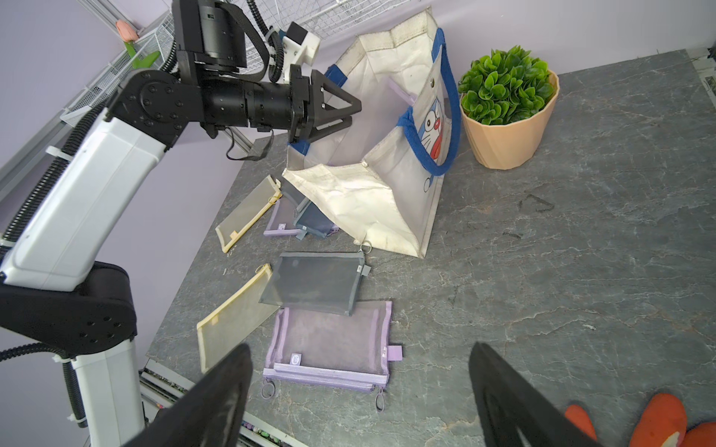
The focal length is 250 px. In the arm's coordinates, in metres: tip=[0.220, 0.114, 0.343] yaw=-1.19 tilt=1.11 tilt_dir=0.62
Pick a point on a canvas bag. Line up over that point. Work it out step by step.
Canvas bag: at (376, 188)
Going straight down, the gripper lands at: (460, 389)
Gap right in the image ≈ -0.047 m
Gap up in the image ≈ 0.211 m
Image right, in the arm's axes = (cos(yaw), sin(yaw)) = (cos(-1.19), sin(-1.19)) = (0.372, -0.928)
Image up, in the arm's axes = (-sin(yaw), cos(yaw)) = (0.928, 0.372)
Move = gap right × image right + gap up × image up = -0.047 × (0.372, -0.928) + 0.211 × (0.928, 0.372) = (0.178, 0.122) m
New position = tip + move = (0.220, 0.114) + (0.178, 0.122) = (0.398, 0.236) m
Distance to move = √(0.178² + 0.122²) = 0.216 m
Lined up before moving (within 0.02 m)? 0.216 ≥ 0.02, so no
